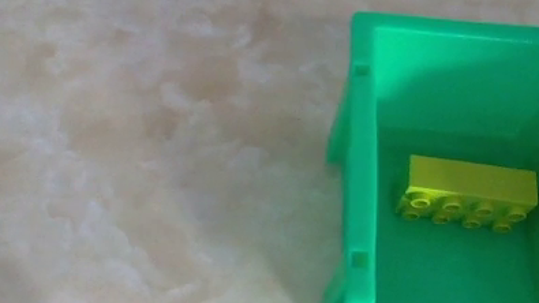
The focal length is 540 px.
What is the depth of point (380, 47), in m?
0.257
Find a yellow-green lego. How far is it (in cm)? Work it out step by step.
Pixel: (476, 195)
Edges: (407, 187), (535, 204)
Span in the image = √((535 - 407)² + (204 - 187)²) = 129 px
Actual span ≈ 6.3 cm
Distance from the camera = focal length × actual span / span in the image = 540 × 6.3 / 129 = 26.4 cm
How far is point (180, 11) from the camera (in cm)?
35.8
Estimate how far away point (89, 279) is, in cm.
28.1
